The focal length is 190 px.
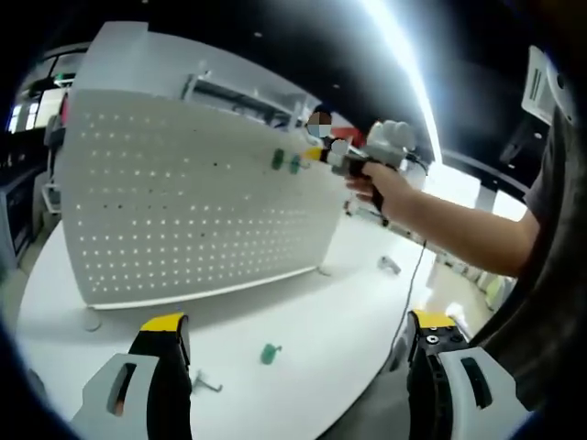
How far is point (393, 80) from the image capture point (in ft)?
6.999

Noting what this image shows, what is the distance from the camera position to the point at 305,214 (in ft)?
1.689

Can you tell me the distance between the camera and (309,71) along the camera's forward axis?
97.73 inches

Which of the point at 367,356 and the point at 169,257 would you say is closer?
the point at 169,257

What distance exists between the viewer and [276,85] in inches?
104.94

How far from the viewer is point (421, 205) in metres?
0.215

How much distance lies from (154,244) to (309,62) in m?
3.242

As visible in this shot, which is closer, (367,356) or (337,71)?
(367,356)

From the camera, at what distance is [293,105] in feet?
8.469

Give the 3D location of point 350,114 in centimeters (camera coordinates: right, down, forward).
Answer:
(119.6, -242.4, 368.1)

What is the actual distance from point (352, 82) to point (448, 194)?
3.755 meters

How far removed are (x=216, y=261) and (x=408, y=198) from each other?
36.4 cm

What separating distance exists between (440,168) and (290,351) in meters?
5.752

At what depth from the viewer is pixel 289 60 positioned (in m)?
2.248

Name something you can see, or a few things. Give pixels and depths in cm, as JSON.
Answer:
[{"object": "desk", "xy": [330, 320], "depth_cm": 43.1}]

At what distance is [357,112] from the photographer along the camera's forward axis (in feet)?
11.570

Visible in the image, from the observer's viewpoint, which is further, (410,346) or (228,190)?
(228,190)

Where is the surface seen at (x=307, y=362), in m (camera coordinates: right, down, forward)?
(0.021, 0.256, 0.295)
